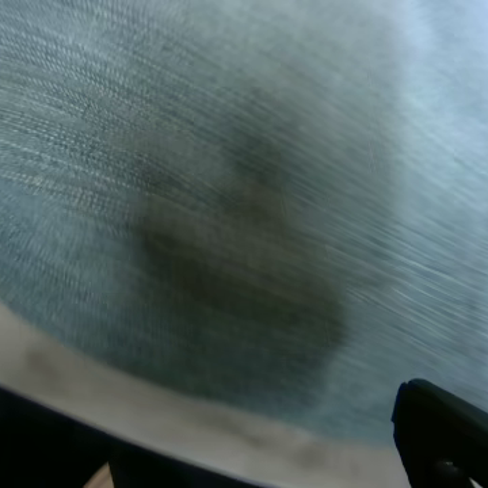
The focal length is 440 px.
Tool tip moves 99 mm along its heading. Still short of the denim at pixel [307, 157] afterwards? Reply YES or NO.
NO.

to point at the denim at pixel [307, 157] how must the gripper move in left right and up down
Give it in millimeters. Digits only. Use signs: + is right and up.
[+33, +41]

